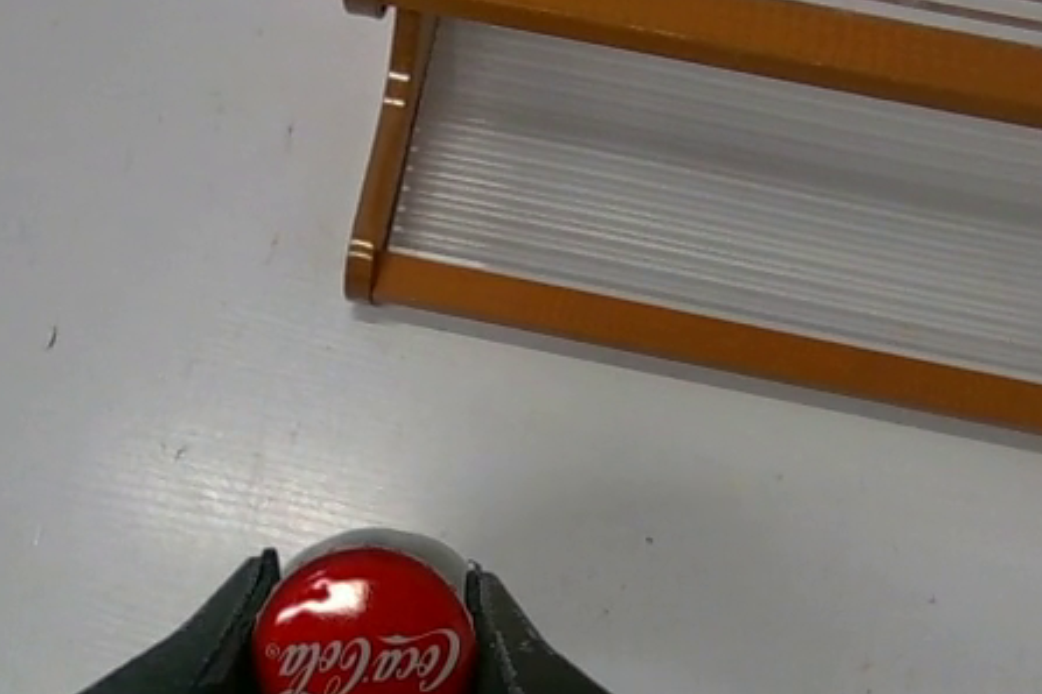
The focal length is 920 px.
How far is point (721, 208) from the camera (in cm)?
42.0
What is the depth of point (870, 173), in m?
0.423
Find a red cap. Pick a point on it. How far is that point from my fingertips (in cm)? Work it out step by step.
Where the fingertips would meet: pixel (379, 587), depth: about 14.9 cm
Red cap: pixel (364, 641), depth: about 10.8 cm
Ahead = object depth - fingertip depth = 10.8 - 14.9 = -4.1 cm
Right of the fingertips: about 0.0 cm
Down from the fingertips: about 0.2 cm
Distance = sqrt(ahead^2 + right^2 + down^2) = sqrt((-4.1)^2 + 0.0^2 + 0.2^2) = 4.1 cm
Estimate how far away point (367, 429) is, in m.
0.401
